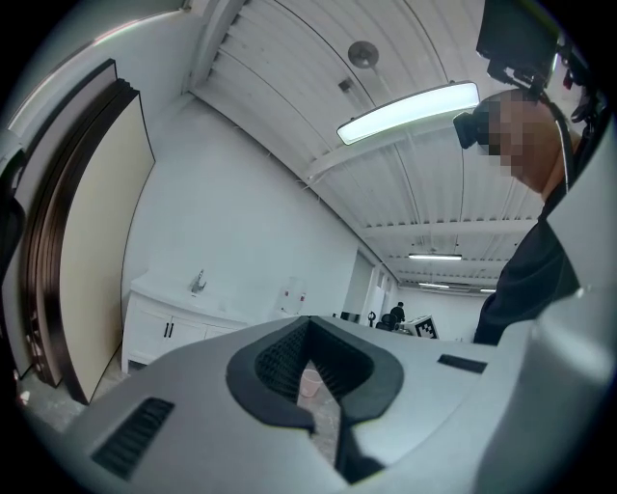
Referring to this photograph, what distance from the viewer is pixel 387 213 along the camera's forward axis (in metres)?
2.535

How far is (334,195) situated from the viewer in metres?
2.540

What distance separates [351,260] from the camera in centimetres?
335.4

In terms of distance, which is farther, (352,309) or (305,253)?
(352,309)

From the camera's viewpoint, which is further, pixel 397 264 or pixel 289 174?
pixel 397 264

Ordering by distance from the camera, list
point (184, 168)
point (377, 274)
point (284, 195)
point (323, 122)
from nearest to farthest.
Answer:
point (184, 168) < point (323, 122) < point (284, 195) < point (377, 274)

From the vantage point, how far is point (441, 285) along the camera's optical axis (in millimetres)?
4204

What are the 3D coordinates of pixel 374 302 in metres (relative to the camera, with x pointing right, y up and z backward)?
(2.212, -1.831, -4.515)

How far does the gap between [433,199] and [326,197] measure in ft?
5.690

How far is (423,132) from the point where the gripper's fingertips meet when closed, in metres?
1.693

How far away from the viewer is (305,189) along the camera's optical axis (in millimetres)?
2345

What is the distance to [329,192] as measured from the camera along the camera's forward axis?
245.4cm

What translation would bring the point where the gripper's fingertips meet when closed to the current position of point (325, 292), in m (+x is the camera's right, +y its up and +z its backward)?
(0.304, -0.798, -2.594)

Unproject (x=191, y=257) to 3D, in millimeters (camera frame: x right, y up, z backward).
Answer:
(-1218, -91, -1269)

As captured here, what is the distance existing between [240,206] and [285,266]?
3.362 feet

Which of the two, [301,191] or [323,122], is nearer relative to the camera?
[323,122]

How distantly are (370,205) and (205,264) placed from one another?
8.810 feet

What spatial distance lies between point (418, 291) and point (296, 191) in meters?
5.862

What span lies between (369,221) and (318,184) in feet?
4.743

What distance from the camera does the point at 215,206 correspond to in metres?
1.432

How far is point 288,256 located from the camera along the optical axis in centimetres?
212.6

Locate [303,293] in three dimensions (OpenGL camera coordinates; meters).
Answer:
(-0.073, -0.570, -1.776)

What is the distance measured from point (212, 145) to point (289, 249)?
1.718 metres

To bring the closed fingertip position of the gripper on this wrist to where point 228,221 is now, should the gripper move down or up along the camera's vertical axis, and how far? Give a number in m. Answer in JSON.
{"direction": "up", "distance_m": 0.364}

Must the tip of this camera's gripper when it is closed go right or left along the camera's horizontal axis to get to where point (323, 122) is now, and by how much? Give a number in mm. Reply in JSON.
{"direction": "right", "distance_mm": 158}

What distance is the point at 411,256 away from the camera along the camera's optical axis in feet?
10.200

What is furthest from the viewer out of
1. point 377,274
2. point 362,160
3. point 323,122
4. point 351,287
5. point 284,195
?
point 377,274
